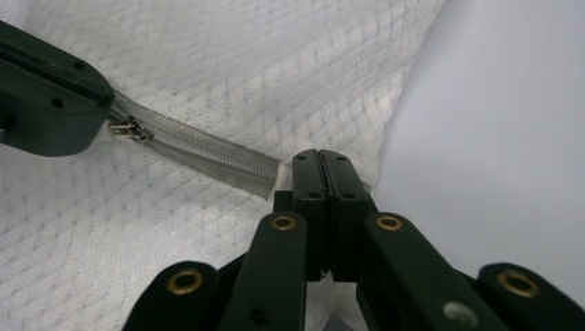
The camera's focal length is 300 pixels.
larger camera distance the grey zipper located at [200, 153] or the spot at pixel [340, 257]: the grey zipper located at [200, 153]
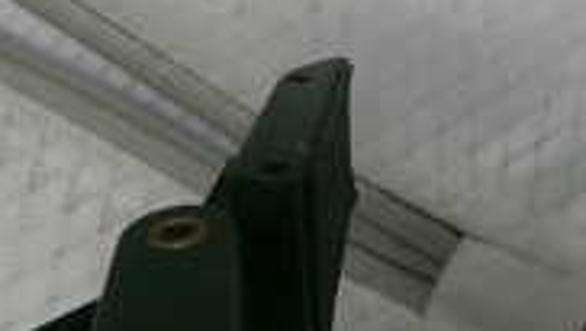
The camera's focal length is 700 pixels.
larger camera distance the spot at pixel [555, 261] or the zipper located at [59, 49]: the zipper located at [59, 49]
